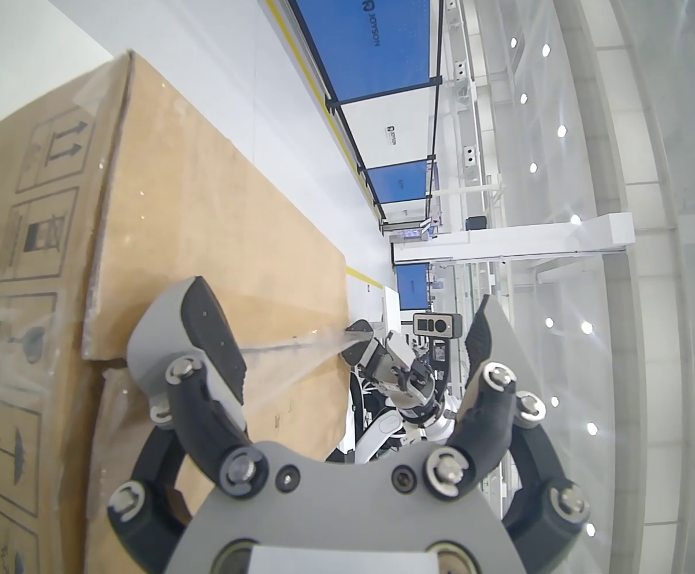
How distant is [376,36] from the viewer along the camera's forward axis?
205.2 cm

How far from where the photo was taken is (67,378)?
8.0 cm

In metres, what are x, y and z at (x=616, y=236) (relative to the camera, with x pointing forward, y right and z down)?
(5.154, 5.317, -0.997)

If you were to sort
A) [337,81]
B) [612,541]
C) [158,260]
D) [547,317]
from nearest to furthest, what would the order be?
[158,260]
[337,81]
[612,541]
[547,317]

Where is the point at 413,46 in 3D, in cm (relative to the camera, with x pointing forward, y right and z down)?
(213.5, 52.8, -195.8)

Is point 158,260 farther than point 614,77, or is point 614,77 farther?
point 614,77

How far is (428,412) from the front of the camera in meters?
0.356

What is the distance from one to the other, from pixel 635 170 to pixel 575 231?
1.622m

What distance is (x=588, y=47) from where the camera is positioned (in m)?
5.558

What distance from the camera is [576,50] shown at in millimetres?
5981

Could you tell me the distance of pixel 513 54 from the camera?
7307 millimetres

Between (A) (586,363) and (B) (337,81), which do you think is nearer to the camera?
(B) (337,81)

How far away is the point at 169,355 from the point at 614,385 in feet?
25.988

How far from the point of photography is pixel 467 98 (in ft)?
24.329

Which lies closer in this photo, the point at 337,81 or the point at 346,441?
the point at 346,441

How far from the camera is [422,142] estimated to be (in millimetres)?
3400

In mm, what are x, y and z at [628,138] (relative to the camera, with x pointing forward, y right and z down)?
(5221, 5879, -3107)

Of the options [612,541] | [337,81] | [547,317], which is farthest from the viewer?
[547,317]

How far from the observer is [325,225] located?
269.8 cm

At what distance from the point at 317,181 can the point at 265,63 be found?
3.271ft

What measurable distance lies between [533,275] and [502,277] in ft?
2.652

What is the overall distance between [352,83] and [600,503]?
8.796 metres

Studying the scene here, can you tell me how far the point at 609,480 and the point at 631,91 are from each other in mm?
8266
